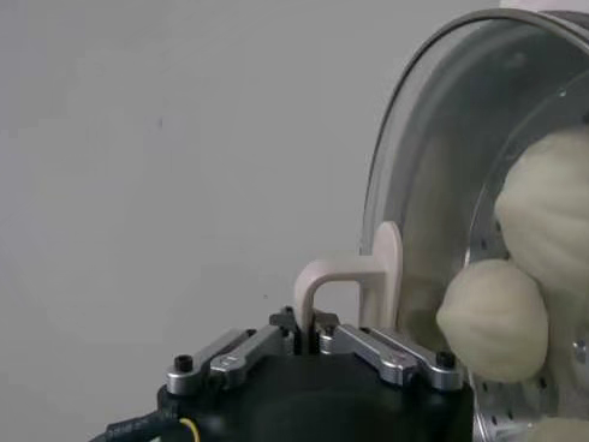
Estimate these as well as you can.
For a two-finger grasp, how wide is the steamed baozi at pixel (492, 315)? 0.061 m
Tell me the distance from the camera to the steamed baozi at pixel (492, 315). 0.232 m
